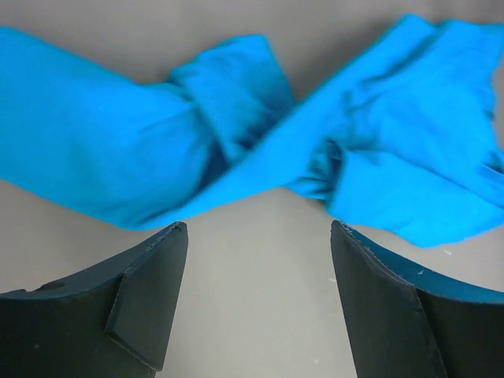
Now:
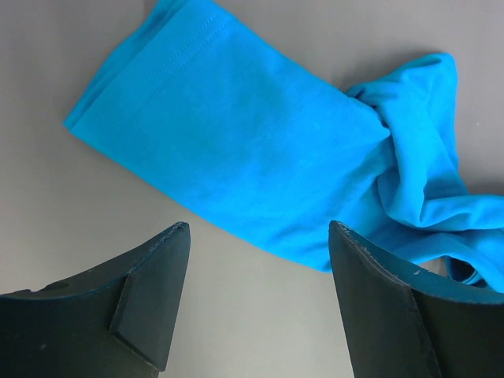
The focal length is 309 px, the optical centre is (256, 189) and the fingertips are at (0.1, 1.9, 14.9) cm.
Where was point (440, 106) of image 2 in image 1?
[250, 75]
